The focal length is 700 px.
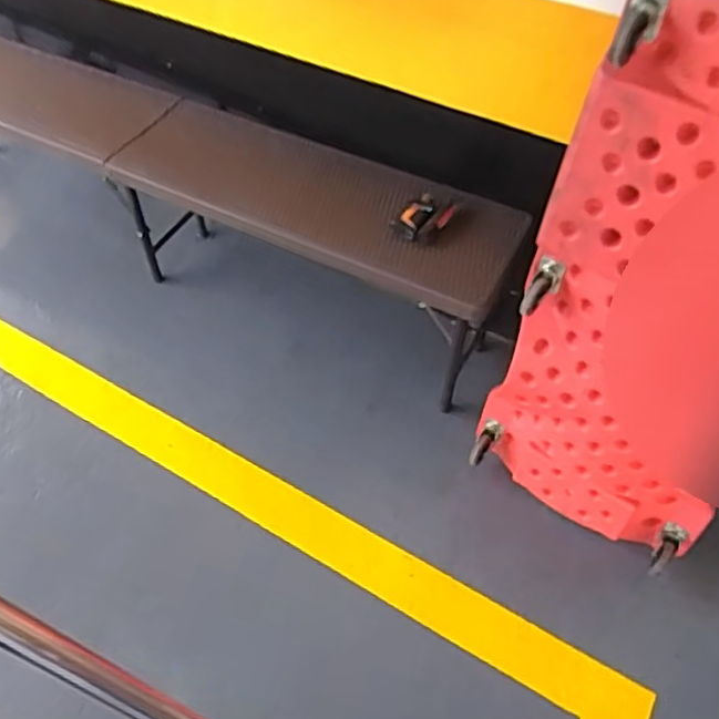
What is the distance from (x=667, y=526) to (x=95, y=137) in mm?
1533

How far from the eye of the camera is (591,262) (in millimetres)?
1169

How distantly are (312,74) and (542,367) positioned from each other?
77.6 cm

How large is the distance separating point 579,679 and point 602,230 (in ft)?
2.712

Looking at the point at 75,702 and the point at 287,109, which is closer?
the point at 75,702

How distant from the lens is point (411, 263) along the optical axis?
1405mm

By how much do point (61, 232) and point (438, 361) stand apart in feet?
3.985

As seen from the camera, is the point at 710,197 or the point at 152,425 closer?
the point at 710,197

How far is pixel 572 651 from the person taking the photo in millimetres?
1355

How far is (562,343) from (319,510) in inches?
24.28

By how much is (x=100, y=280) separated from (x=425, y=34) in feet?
3.831

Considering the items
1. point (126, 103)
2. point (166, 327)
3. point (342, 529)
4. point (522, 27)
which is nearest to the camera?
point (522, 27)

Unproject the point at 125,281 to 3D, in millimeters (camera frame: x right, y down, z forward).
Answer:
(-649, -217, 1917)

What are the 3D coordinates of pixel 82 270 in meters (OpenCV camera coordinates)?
(-0.807, -0.260, 2.008)

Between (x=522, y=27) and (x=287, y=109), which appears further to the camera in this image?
(x=287, y=109)

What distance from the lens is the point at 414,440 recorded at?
158.8 cm

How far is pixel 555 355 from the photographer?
1309mm

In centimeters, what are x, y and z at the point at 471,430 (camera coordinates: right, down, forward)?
(25.5, 15.9, 160.3)

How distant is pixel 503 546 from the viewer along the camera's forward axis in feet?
4.825

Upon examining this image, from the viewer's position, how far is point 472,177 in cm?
153.2

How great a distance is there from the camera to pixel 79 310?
196.9 centimetres

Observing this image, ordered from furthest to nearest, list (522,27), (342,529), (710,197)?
(342,529) → (522,27) → (710,197)

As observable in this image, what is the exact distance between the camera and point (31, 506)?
1.560m
